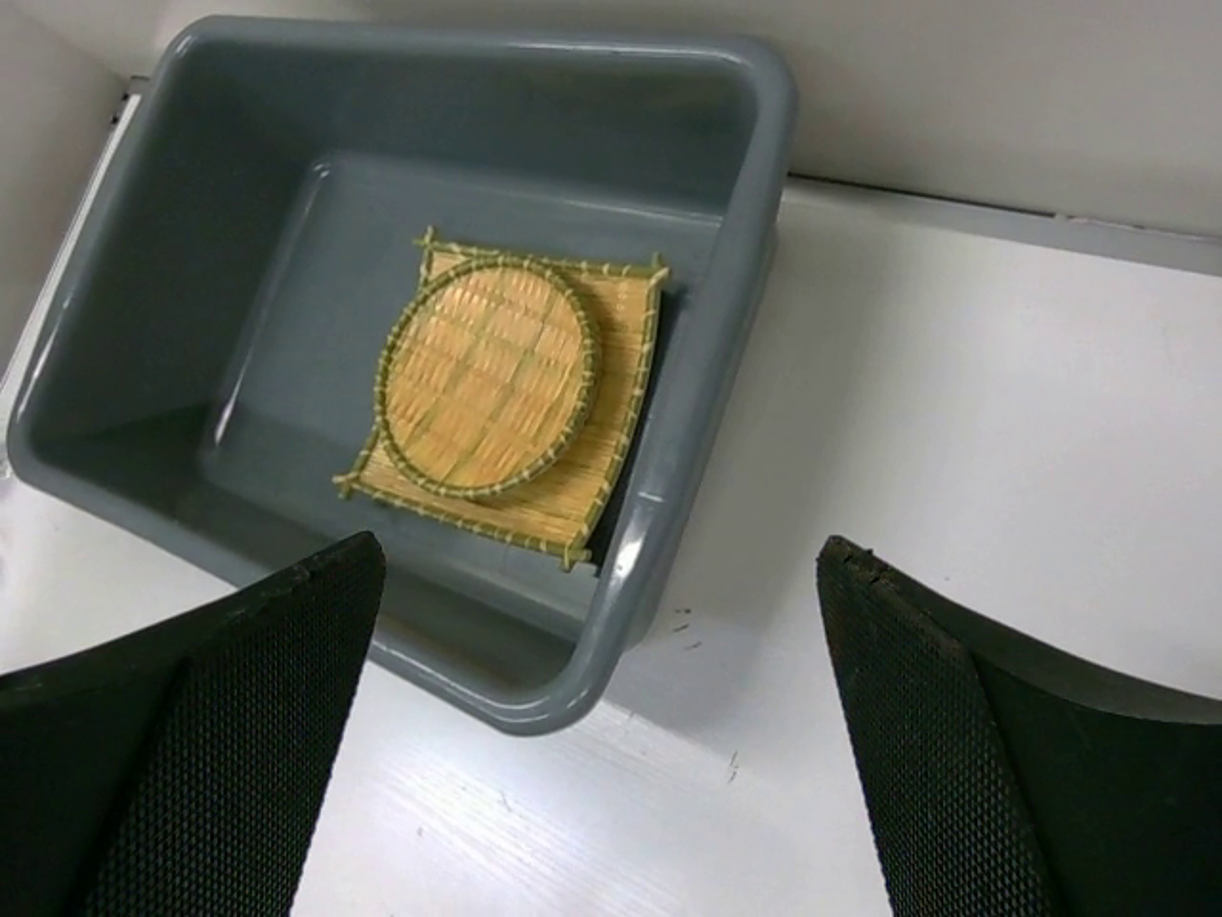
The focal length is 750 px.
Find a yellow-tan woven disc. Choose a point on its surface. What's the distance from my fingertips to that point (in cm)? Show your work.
Where the fingertips would meet: at (598, 549), depth ≈ 14.9 cm
Yellow-tan woven disc: at (489, 362), depth ≈ 54.0 cm
Forward = object depth − fingertip depth = 54.0 − 14.9 = 39.1 cm
Right of the fingertips ≈ -9.4 cm
Down from the fingertips ≈ -8.5 cm
Straight-line distance = √(forward² + right² + down²) = √(39.1² + (-9.4)² + (-8.5)²) = 41.1 cm
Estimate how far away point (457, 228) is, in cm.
60.9
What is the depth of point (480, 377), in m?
0.54
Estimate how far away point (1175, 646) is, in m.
0.39
